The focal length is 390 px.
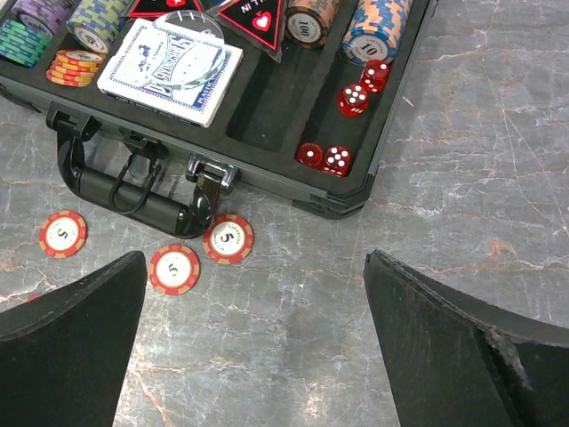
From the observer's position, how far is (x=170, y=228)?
28.7 cm

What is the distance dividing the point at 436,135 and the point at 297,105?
0.120 metres

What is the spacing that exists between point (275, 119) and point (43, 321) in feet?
0.797

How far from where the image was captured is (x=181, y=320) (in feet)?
0.934

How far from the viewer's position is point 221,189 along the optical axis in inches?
10.49

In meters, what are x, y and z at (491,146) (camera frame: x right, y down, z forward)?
(0.168, -0.055, 0.325)

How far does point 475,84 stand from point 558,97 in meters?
0.068

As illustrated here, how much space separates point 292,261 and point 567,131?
9.84 inches

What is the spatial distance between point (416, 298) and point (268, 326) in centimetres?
19.6

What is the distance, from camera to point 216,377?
274 mm

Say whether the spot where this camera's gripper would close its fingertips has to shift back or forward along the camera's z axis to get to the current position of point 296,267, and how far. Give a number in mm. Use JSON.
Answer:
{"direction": "forward", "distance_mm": 147}

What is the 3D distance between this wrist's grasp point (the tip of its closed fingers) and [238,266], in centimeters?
15.1

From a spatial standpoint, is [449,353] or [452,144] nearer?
[449,353]

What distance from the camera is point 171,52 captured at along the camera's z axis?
0.903 feet

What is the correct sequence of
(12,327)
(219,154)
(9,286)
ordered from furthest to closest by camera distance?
(9,286) → (219,154) → (12,327)

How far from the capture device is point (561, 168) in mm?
320

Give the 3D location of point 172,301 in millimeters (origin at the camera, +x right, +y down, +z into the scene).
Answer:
(-86, 67, 289)

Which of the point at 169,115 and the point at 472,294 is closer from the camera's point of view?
the point at 169,115

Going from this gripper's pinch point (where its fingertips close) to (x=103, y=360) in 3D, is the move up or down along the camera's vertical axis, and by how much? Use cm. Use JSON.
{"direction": "down", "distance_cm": 2.4}

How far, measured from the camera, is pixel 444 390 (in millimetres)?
89

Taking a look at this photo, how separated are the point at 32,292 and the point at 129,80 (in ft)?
0.598

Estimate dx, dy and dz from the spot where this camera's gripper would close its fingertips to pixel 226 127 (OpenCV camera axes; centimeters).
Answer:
(-3.0, -7.8, 12.1)

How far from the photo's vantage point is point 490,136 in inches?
12.89

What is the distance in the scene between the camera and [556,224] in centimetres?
30.7

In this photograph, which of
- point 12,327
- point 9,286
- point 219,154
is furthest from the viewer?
point 9,286

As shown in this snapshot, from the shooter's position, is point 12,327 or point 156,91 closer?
point 12,327

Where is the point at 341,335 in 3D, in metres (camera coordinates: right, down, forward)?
(0.041, 0.089, 0.282)
